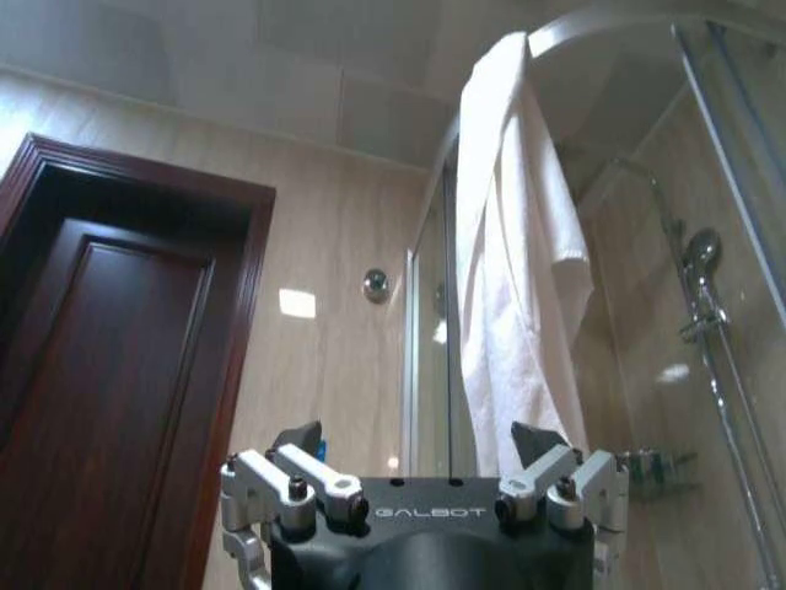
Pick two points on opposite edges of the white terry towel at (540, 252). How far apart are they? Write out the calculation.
True size ≈ 21.6 cm
Edge pixels: (457, 256), (586, 250)
Apparent size = √((586 - 457)² + (256 - 250)²) = 129 px
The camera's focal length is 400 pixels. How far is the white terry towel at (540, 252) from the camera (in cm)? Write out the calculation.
Depth = focal length × true size / apparent size = 400 × 21.6 / 129 = 67.0 cm
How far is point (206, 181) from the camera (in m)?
1.349
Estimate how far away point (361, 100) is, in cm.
142.0
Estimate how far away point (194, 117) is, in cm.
148.1
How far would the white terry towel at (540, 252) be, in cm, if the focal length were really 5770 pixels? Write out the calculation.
Depth = focal length × true size / apparent size = 5770 × 21.6 / 129 = 966.1 cm
